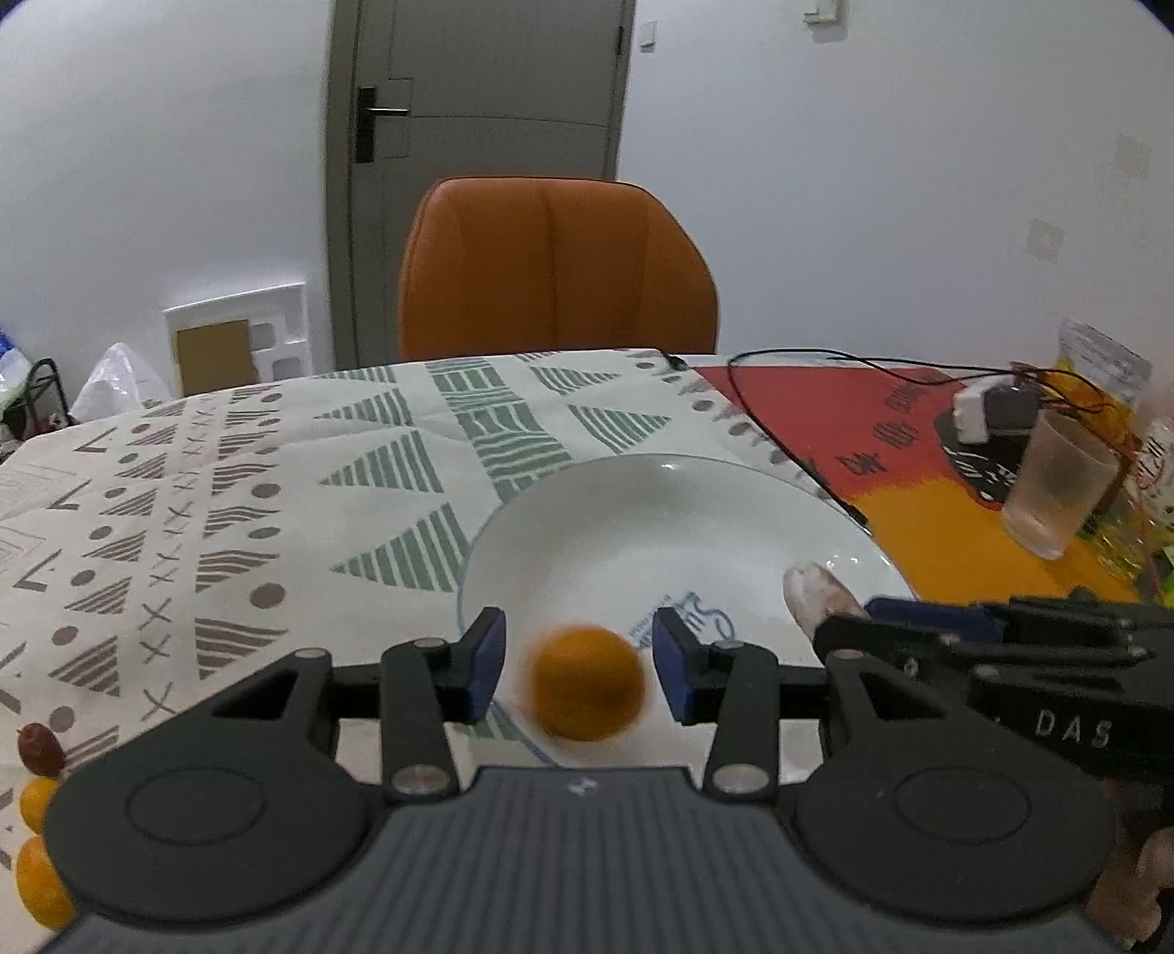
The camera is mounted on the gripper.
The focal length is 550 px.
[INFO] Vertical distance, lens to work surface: 19.4 centimeters
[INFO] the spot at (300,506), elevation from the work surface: 0.0 centimeters
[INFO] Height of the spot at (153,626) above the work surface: 0.0 centimeters
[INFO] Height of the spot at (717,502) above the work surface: 2.6 centimeters
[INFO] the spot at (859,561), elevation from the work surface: 3.3 centimeters
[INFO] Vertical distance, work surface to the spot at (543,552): 2.2 centimeters
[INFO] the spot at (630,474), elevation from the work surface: 3.4 centimeters
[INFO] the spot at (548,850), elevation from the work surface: 13.5 centimeters
